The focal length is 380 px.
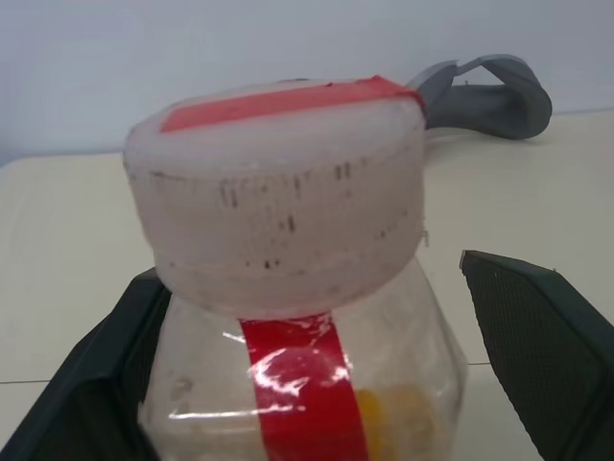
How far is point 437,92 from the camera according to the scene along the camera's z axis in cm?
39.1

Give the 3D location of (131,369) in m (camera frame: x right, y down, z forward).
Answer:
(-0.029, 0.021, 0.061)

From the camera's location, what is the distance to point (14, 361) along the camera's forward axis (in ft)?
0.769

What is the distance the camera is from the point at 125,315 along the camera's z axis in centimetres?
6.7

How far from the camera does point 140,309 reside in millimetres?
67

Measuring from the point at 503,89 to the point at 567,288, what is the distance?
42.3cm

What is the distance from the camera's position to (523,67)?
15.76 inches

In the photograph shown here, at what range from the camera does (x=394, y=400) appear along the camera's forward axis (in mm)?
66

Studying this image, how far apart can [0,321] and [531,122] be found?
1.738 feet

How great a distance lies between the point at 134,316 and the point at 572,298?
0.256 ft

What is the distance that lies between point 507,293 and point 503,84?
0.423 metres

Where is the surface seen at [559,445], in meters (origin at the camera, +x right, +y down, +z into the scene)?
(0.043, 0.035, 0.064)

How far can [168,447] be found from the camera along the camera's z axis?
0.205ft

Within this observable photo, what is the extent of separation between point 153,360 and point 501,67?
17.93 inches

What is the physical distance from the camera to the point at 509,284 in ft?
0.258

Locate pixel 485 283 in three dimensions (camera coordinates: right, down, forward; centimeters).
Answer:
(4.1, 1.1, 8.8)

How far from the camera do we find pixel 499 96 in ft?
1.398
